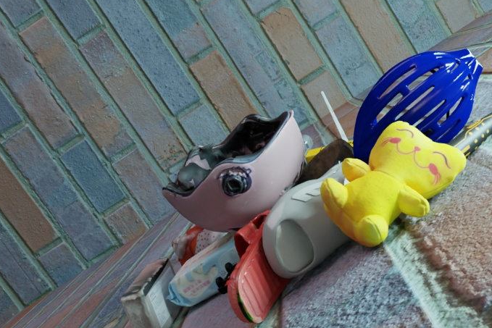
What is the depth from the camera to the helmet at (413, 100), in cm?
109.4
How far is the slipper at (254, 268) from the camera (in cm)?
92.1
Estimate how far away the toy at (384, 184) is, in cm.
88.5
